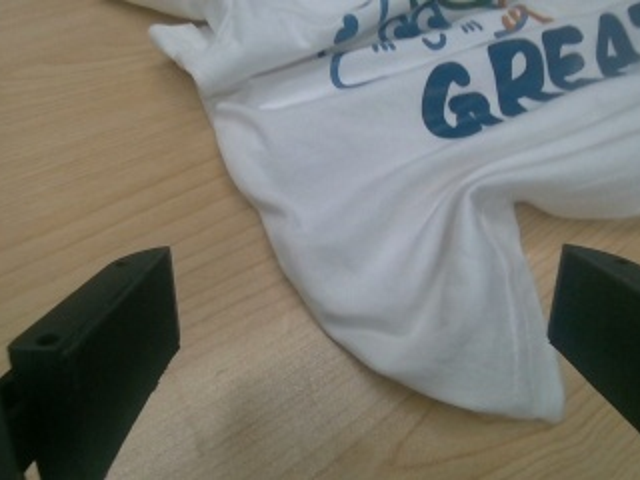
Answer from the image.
What distance is the T-shirt seen at 413,301 from the camera at?
A: 5.9 inches
B: 1.6 inches
C: 3.1 inches
D: 0.8 inches
Answer: A
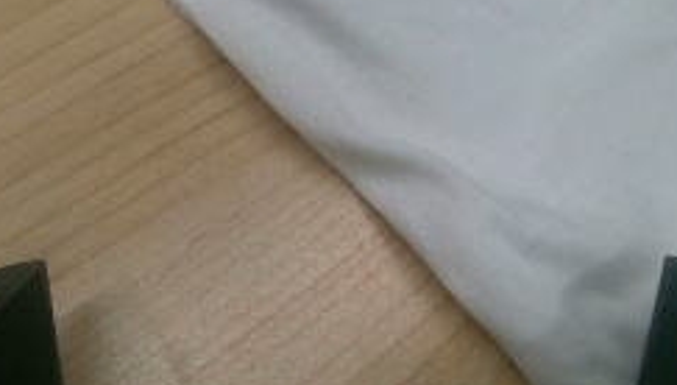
What distance is the shirt seen at 530,90 from the camera at?
A: 2.2 inches
B: 10.5 inches
C: 4.8 inches
D: 1.0 inches
Answer: C
